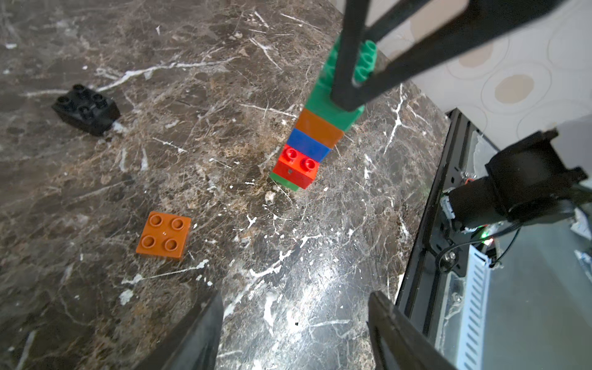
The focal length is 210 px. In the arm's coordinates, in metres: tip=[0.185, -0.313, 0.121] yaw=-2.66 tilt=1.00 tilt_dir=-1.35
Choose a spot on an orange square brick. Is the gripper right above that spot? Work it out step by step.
Orange square brick: pixel (163, 235)
Going straight down, the gripper lands at: (246, 302)
Error right in the picture ≈ -0.077 m
Error up in the picture ≈ 0.046 m
Picture right, in the arm's axes = (cos(yaw), sin(yaw)) = (cos(-2.66), sin(-2.66)) = (-0.886, -0.463)
Picture up, in the arm's axes = (-sin(yaw), cos(yaw)) = (0.463, -0.886)
Move = error right × picture right + error up × picture up = -0.077 × (-0.886, -0.463) + 0.046 × (0.463, -0.886) = (0.090, -0.005) m
Goal = tip + move = (0.185, -0.313) + (0.090, -0.005) = (0.275, -0.318) m
Length of the move = √(0.090² + (-0.005)²) = 0.090 m
Lined up (within 0.02 m)? 0.090 ≥ 0.02, so no
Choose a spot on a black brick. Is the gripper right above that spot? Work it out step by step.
Black brick: pixel (86, 109)
Going straight down, the gripper lands at: (246, 302)
Error right in the picture ≈ -0.162 m
Error up in the picture ≈ 0.143 m
Picture right, in the arm's axes = (cos(yaw), sin(yaw)) = (cos(-2.66), sin(-2.66)) = (-0.886, -0.463)
Picture up, in the arm's axes = (-sin(yaw), cos(yaw)) = (0.463, -0.886)
Move = error right × picture right + error up × picture up = -0.162 × (-0.886, -0.463) + 0.143 × (0.463, -0.886) = (0.210, -0.052) m
Goal = tip + move = (0.185, -0.313) + (0.210, -0.052) = (0.395, -0.365) m
Length of the move = √(0.210² + (-0.052)²) = 0.216 m
Lined up (within 0.02 m)? 0.216 ≥ 0.02, so no
